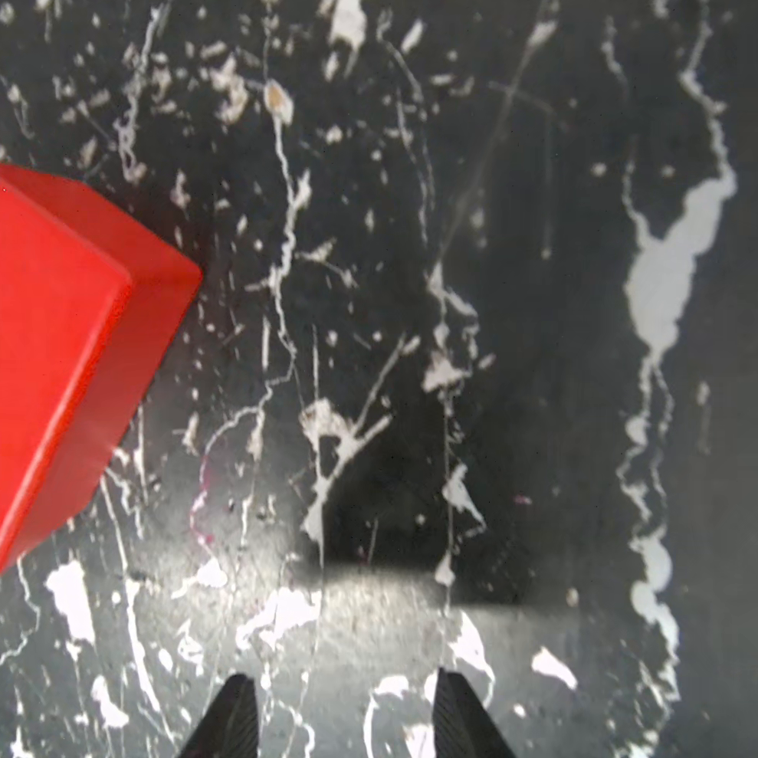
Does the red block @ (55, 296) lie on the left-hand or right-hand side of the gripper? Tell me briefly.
With respect to the fingers, the red block @ (55, 296) is located on the left.
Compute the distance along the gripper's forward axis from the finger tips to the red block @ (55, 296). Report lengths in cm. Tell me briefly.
To be level with the red block @ (55, 296), the gripper must still advance 1.2 centimeters.
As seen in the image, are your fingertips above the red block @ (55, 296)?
No.
